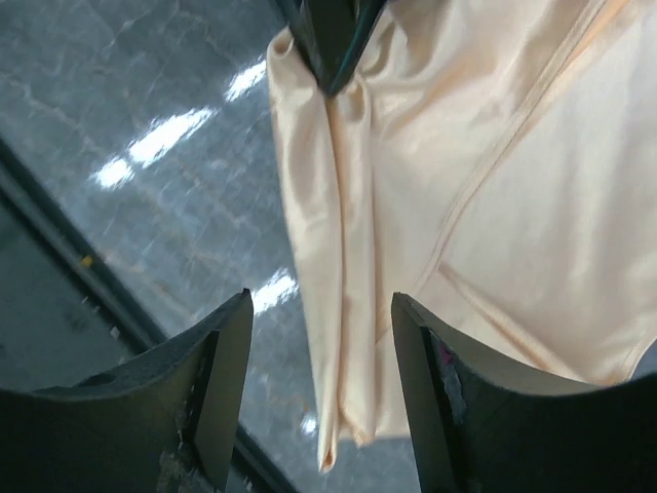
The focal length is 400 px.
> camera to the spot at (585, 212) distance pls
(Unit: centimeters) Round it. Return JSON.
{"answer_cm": 22}
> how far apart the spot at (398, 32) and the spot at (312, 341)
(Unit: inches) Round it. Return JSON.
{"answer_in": 7}
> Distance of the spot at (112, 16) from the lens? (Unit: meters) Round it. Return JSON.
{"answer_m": 0.19}
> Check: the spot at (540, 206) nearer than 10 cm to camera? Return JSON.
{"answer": false}
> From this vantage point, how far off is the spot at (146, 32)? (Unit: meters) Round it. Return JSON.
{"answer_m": 0.20}
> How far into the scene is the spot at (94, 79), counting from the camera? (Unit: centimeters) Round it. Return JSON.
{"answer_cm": 20}
